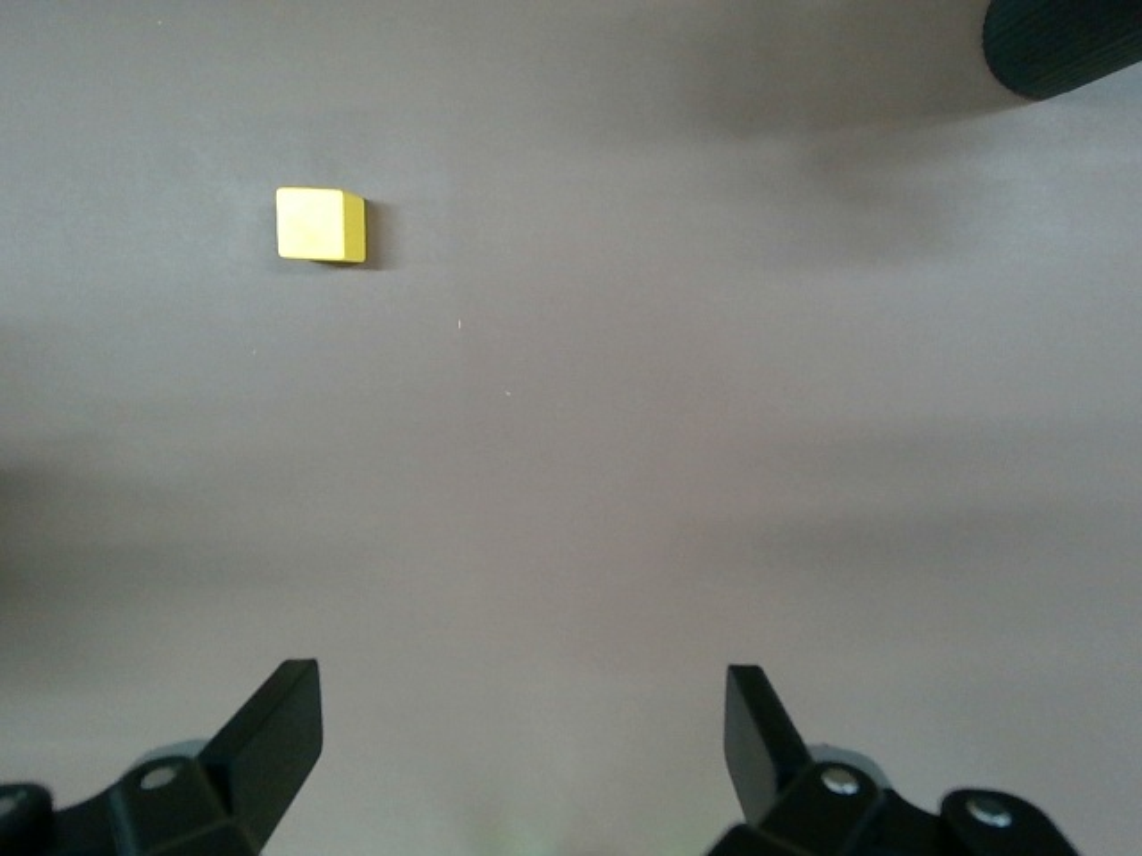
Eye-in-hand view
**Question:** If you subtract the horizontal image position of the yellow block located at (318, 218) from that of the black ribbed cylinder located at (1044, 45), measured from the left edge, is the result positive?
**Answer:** yes

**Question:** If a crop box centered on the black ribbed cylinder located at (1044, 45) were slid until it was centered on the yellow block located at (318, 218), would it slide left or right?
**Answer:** left

